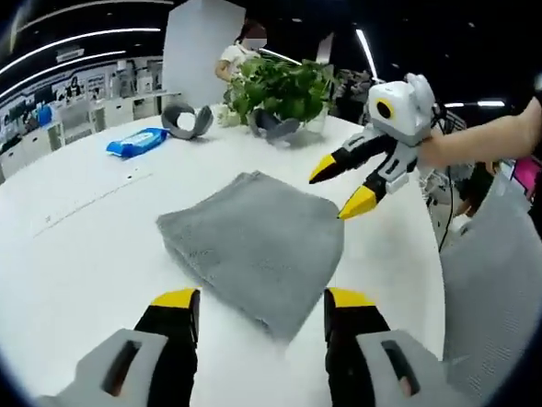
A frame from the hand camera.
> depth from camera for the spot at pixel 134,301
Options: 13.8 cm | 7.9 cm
13.8 cm
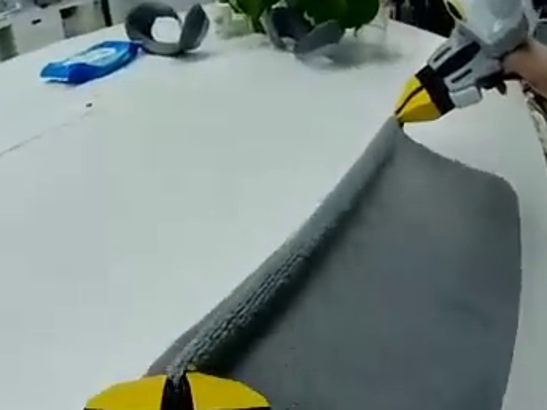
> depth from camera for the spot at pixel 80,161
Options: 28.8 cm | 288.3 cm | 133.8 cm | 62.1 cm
28.8 cm
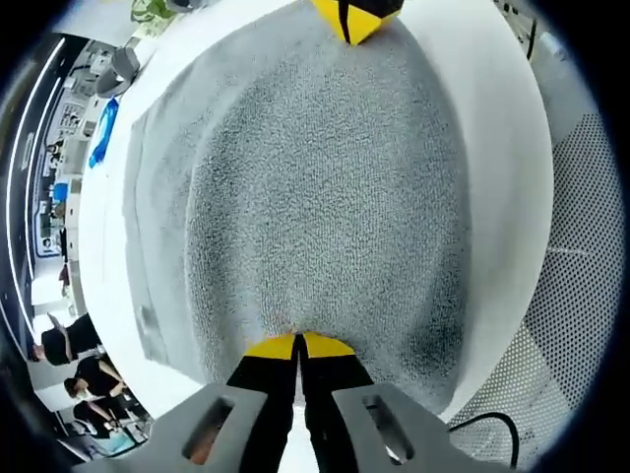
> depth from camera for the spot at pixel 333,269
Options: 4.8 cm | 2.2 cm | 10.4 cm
10.4 cm
